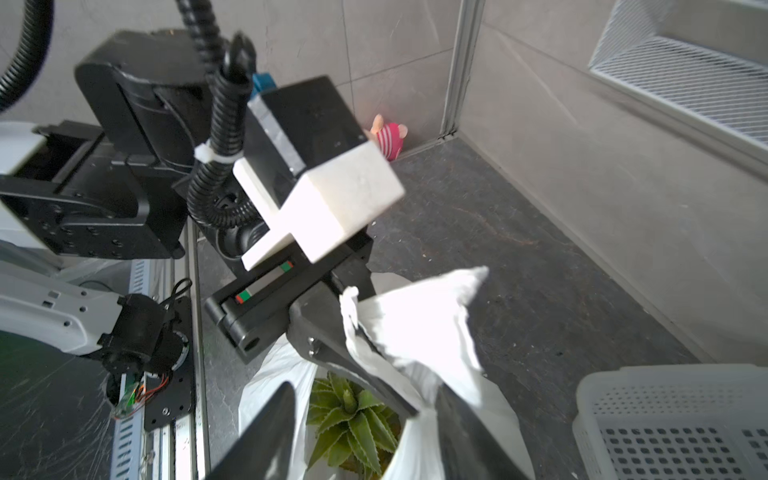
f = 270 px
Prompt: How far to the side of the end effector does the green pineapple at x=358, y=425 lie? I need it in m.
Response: The arm's lateral step to align the jaws with the green pineapple at x=358, y=425 is 0.012 m left.

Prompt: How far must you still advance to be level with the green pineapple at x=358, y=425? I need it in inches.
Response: The gripper's remaining advance to be level with the green pineapple at x=358, y=425 is 3.4 in.

